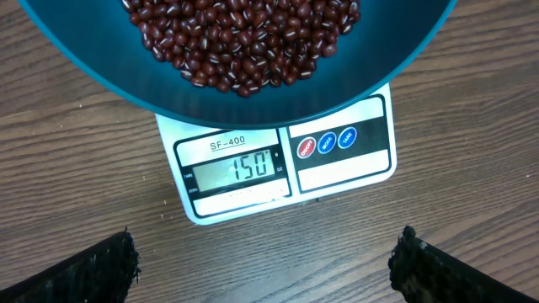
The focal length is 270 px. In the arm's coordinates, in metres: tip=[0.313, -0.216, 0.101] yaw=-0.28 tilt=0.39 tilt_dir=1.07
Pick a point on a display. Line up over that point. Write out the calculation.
Display: at (246, 167)
Spot straight below the gripper: (257, 190)
Error right in the image: about -0.007 m
Error up in the image: about 0.017 m
Image right, in the arm's axes = (cos(yaw), sin(yaw)) = (cos(-0.28), sin(-0.28)) = (0.961, -0.276)
Image up, in the arm's axes = (-sin(yaw), cos(yaw)) = (0.276, 0.961)
Move = error right * image right + error up * image up = -0.007 * (0.961, -0.276) + 0.017 * (0.276, 0.961) = (-0.002, 0.018) m
New position = tip + move = (0.313, -0.216) + (-0.002, 0.018) = (0.311, -0.198) m
Distance to move = sqrt((-0.002)^2 + 0.018^2) = 0.018 m
Lined up already (within 0.02 m)? 0.018 < 0.02, so yes
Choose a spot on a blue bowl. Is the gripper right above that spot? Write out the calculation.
Blue bowl: at (87, 26)
Spot straight below the gripper: (257, 190)
Error right in the image: about -0.072 m
Error up in the image: about 0.082 m
Image right, in the arm's axes = (cos(yaw), sin(yaw)) = (cos(-0.28), sin(-0.28)) = (0.961, -0.276)
Image up, in the arm's axes = (-sin(yaw), cos(yaw)) = (0.276, 0.961)
Move = error right * image right + error up * image up = -0.072 * (0.961, -0.276) + 0.082 * (0.276, 0.961) = (-0.047, 0.099) m
New position = tip + move = (0.313, -0.216) + (-0.047, 0.099) = (0.266, -0.117) m
Distance to move = sqrt((-0.047)^2 + 0.099^2) = 0.110 m
Lined up (within 0.02 m)? 0.110 >= 0.02, so no
